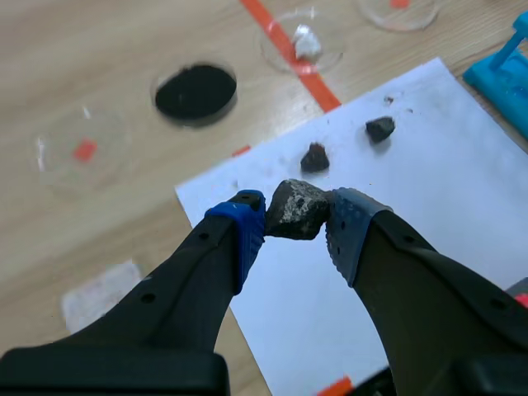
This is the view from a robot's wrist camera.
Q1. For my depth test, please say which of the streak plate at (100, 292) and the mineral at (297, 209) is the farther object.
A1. the streak plate

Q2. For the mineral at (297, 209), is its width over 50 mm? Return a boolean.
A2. false

